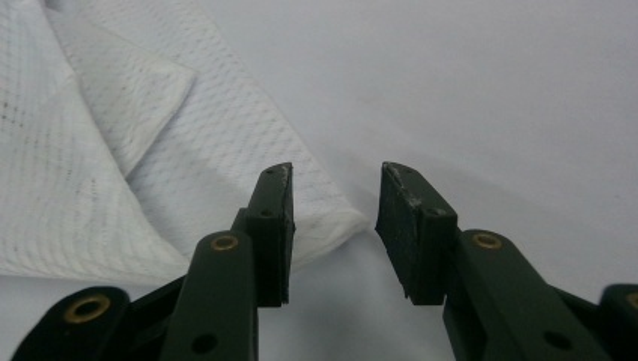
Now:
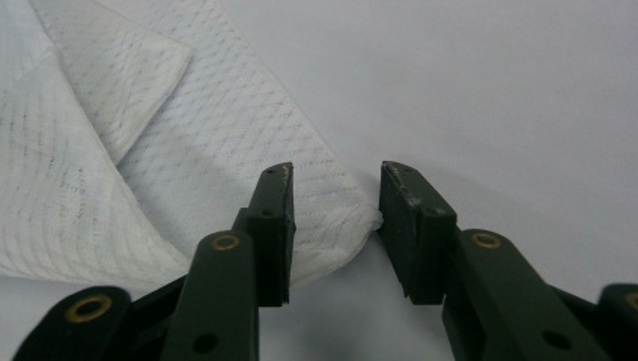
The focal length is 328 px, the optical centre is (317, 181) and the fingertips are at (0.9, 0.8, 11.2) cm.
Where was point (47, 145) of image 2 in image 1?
[66, 159]
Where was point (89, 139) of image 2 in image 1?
[102, 153]
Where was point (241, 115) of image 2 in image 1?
[239, 132]
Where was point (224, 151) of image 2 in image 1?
[224, 165]
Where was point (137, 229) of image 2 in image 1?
[139, 230]
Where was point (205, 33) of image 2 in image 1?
[206, 58]
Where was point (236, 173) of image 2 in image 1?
[235, 184]
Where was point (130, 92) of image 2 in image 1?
[139, 111]
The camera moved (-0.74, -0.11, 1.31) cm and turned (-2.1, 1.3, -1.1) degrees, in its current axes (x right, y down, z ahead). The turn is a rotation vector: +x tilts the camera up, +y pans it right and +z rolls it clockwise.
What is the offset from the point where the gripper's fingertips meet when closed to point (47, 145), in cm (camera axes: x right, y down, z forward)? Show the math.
Same point in image 1: (66, 159)
Lens distortion: small
With the camera's turn undone = (66, 159) rotated by (2.1, -1.3, 1.1) degrees = (54, 141)
Parallax in x = 54 - 47 = 7 px, too small to triangulate
Estimated depth ~ 14.3 cm
Right of the camera = (x - centre x) * depth / focal length = (47 - 317) * 14.3 / 328 = -11.8 cm
Down from the camera = (y - centre y) * depth / focal length = (145 - 181) * 14.3 / 328 = -1.6 cm
Offset = (right, down, depth) - fingertips = (-11.8, -1.6, 14.3) - (0.9, 0.8, 11.2) = (-12.7, -2.4, 3.1) cm
Would the fingertips close on that exact spot? no
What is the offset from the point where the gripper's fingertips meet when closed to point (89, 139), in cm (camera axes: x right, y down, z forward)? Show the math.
Same point in image 1: (102, 153)
Lens distortion: small
With the camera's turn undone = (102, 153) rotated by (2.1, -1.3, 1.1) degrees = (91, 136)
Parallax in y = 136 - 139 = -3 px, too small to triangulate
Estimated depth ~ 13.6 cm
Right of the camera ~ -9.6 cm
Down from the camera ~ -1.8 cm
Offset = (right, down, depth) - fingertips = (-9.6, -1.8, 13.6) - (0.9, 0.8, 11.2) = (-10.5, -2.6, 2.4) cm
Would the fingertips close on that exact spot? no
